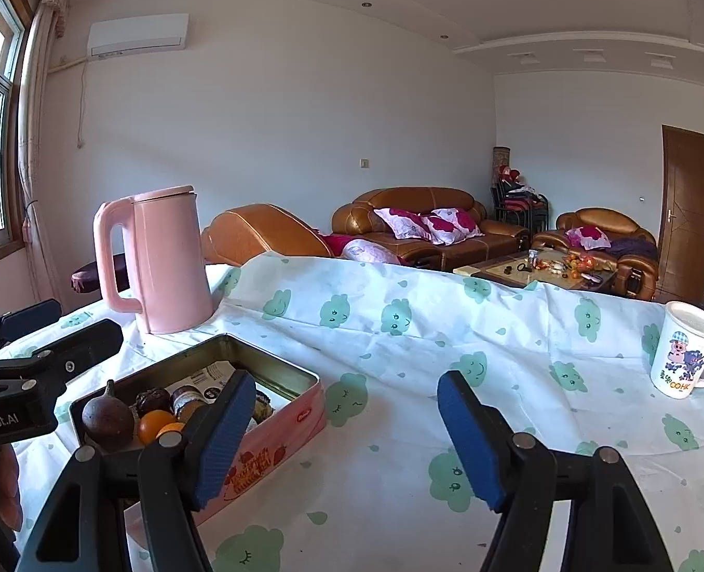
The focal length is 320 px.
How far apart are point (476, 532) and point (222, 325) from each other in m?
0.399

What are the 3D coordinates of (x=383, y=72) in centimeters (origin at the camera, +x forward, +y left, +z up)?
(281.8, -34.3, 225.4)

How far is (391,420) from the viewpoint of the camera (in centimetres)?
26.7

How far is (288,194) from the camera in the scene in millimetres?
2610

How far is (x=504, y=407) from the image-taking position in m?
0.270

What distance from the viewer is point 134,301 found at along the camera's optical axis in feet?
1.301

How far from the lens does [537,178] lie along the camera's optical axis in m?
3.779

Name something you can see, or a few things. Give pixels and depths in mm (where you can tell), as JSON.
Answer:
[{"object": "pink kettle", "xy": [160, 259], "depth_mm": 401}, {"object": "dark purple fruit", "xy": [108, 417], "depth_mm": 187}, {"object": "pink tin box", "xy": [289, 417], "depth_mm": 224}, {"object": "white cartoon mug", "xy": [687, 357]}]

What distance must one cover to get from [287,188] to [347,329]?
7.845 feet

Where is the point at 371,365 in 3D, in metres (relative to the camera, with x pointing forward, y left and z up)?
(0.353, -0.022, -0.090)

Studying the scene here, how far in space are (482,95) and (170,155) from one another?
13.663ft

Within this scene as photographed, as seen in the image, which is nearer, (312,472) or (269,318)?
(312,472)

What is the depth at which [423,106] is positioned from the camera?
10.574 feet

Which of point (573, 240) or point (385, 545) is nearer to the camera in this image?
point (385, 545)

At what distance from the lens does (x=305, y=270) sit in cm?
52.5

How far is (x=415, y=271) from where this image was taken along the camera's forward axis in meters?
0.478

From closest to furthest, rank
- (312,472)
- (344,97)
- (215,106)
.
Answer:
(312,472)
(215,106)
(344,97)

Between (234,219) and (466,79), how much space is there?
3916 millimetres
